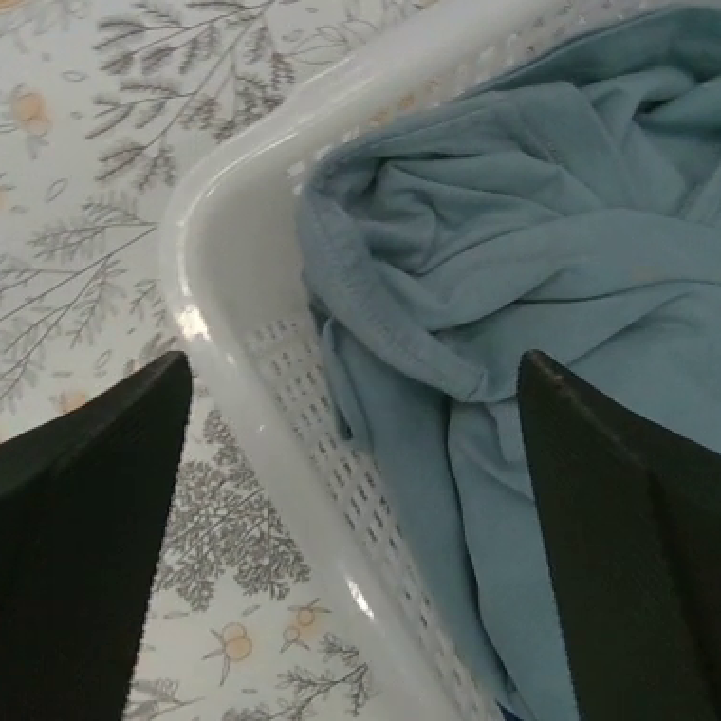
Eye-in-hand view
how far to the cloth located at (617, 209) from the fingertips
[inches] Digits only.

5.6

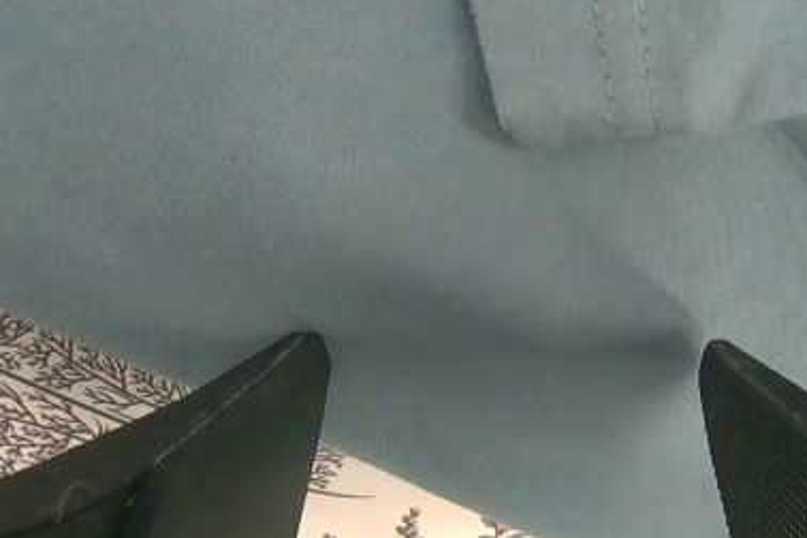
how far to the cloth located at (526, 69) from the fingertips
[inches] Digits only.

2.0

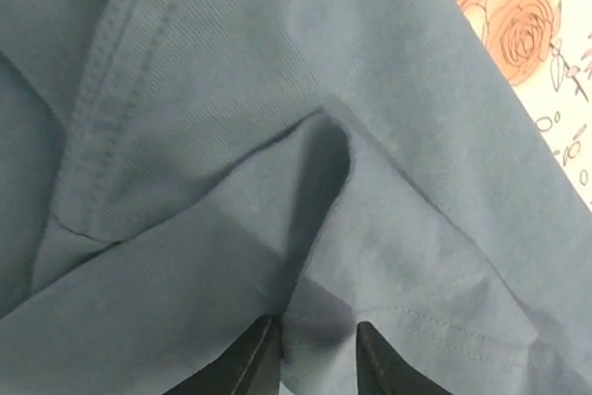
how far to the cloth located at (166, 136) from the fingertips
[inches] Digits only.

2.6

